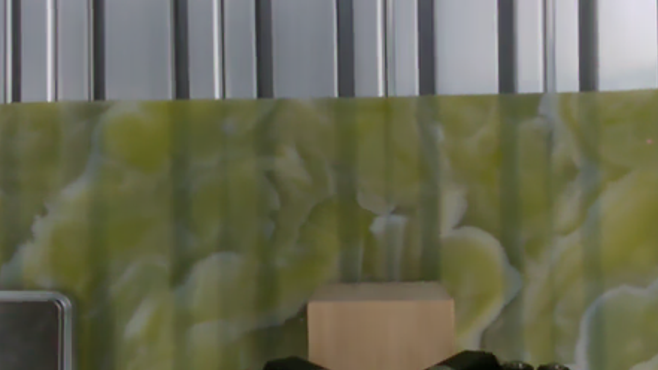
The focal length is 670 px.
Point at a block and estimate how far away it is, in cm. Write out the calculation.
Pixel: (378, 323)
Opposite edges: (309, 333), (454, 330)
Size in pixels = √((454 - 309)² + (333 - 330)²) = 145 px
Real size ≈ 5.7 cm
Depth = focal length · real size / size in pixels = 670 · 5.7 / 145 = 26.3 cm
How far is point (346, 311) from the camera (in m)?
0.265
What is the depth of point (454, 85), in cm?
33.3
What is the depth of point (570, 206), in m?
0.331
